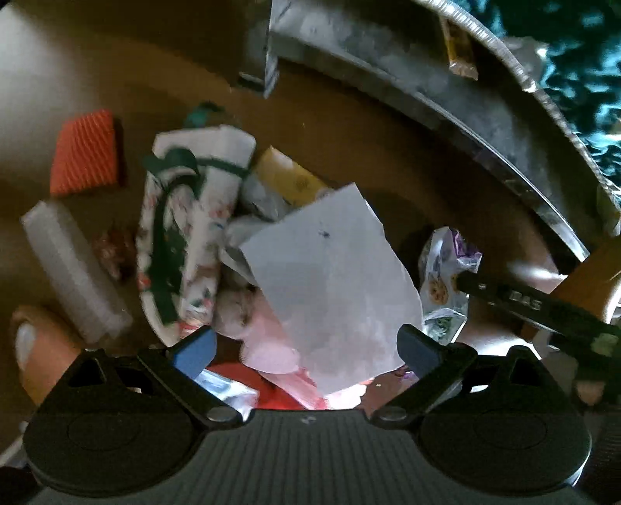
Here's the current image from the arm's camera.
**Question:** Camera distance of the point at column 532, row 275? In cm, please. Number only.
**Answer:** 34.9

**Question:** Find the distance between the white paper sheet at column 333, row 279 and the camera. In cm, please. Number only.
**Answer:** 17.9

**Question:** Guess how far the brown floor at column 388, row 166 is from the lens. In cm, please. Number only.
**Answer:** 29.1

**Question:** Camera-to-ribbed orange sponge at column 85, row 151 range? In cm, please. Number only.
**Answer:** 22.1

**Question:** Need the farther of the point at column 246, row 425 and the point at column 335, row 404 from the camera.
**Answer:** point at column 335, row 404

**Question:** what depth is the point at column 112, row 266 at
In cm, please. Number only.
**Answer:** 23.7

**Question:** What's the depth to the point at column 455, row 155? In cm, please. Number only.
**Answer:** 30.5

